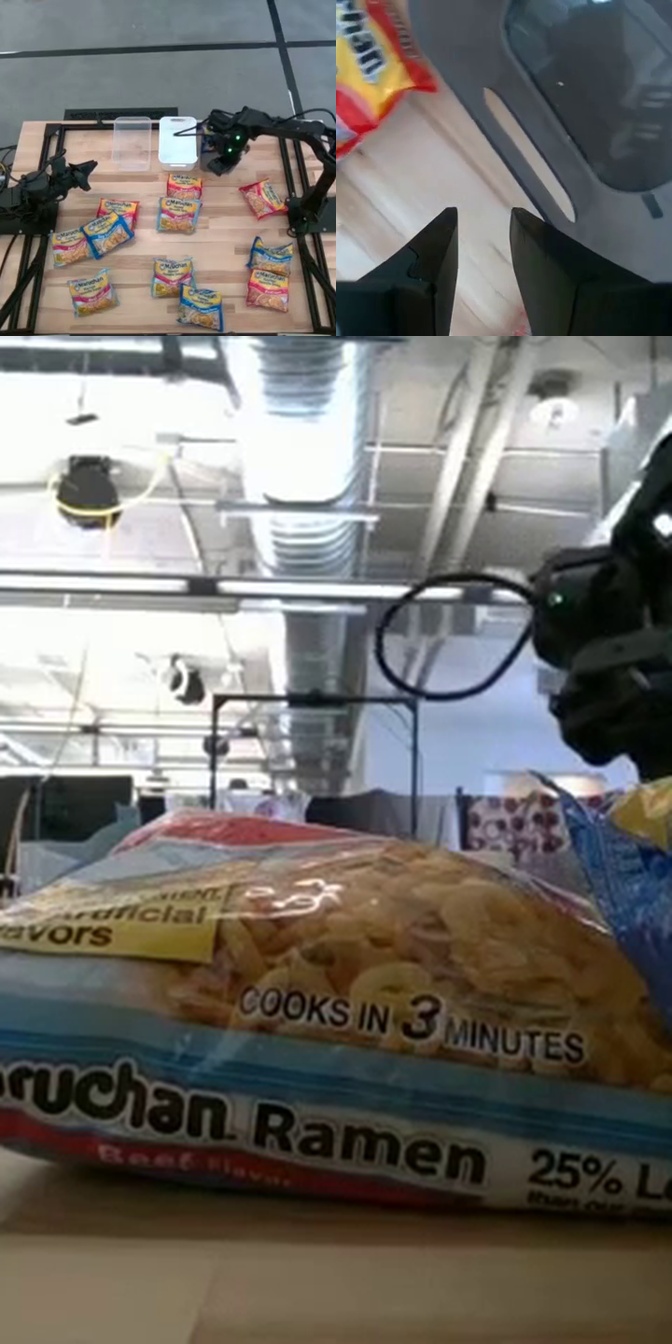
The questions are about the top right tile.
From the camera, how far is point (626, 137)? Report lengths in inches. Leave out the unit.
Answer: 6.4
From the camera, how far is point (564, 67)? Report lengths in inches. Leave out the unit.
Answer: 6.2
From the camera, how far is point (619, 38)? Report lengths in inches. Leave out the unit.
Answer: 5.8
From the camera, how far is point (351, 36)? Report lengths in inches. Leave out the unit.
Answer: 5.4
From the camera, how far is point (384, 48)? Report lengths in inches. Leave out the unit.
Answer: 5.4
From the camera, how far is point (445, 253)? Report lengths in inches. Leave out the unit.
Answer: 2.7
